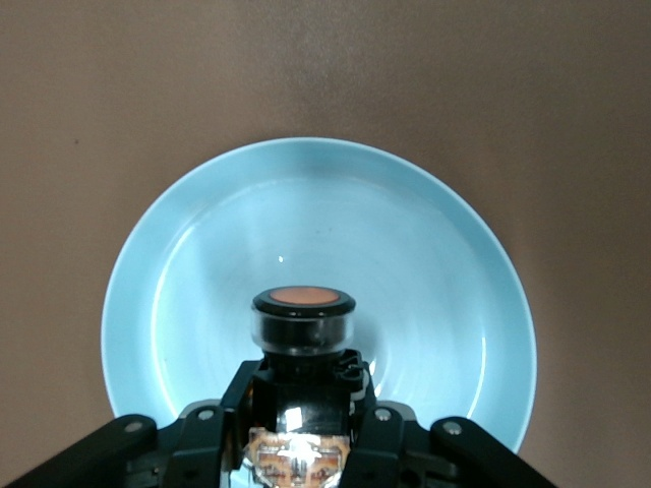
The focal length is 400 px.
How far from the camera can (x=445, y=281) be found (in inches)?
6.66

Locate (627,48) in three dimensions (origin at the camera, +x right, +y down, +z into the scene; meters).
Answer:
(0.120, -0.081, 0.158)

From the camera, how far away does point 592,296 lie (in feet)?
0.548

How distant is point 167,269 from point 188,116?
0.239 ft

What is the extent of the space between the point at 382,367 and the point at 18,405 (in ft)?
0.641

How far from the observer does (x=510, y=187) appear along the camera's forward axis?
168 millimetres

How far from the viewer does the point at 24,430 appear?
0.210 meters

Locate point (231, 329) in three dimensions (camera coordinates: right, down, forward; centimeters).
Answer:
(-4.6, 3.8, 18.5)

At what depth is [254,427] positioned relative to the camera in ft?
0.435

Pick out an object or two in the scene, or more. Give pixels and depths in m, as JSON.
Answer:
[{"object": "orange switch", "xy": [302, 318], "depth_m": 0.125}]

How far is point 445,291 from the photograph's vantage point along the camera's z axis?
0.558 feet

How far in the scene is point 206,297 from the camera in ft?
0.606

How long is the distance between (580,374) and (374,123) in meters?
0.142

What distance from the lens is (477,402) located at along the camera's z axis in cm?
17.0

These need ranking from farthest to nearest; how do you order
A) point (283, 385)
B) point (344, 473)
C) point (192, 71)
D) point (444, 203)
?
point (192, 71), point (444, 203), point (283, 385), point (344, 473)

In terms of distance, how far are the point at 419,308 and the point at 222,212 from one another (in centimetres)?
9.8

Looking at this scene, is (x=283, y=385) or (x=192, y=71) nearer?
(x=283, y=385)

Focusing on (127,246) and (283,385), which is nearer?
(283,385)
